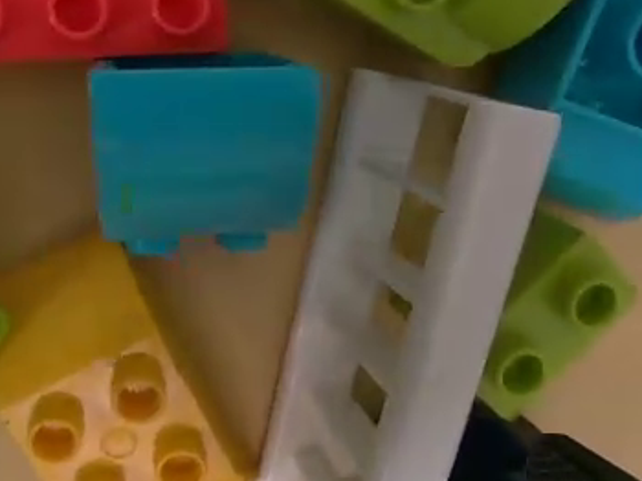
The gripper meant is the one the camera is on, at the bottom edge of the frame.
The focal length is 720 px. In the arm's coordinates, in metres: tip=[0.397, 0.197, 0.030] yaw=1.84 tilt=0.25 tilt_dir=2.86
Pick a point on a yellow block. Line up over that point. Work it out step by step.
Yellow block: at (118, 428)
Going straight down, the gripper lands at: (195, 340)
Gap right in the image ≈ -0.015 m
Gap up in the image ≈ -0.012 m
Image right, in the arm's axes = (cos(yaw), sin(yaw)) = (cos(1.84), sin(1.84)) = (-0.266, 0.964)
Image up, in the arm's axes = (-sin(yaw), cos(yaw)) = (-0.964, -0.266)
Move = gap right × image right + gap up × image up = -0.015 × (-0.266, 0.964) + (-0.012) × (-0.964, -0.266) = (0.016, -0.011) m
New position = tip + move = (0.397, 0.197) + (0.016, -0.011) = (0.413, 0.186) m
Length of the move = √(0.016² + (-0.011)²) = 0.019 m
Lined up to begin with (within 0.02 m)? 0.019 < 0.02, so yes
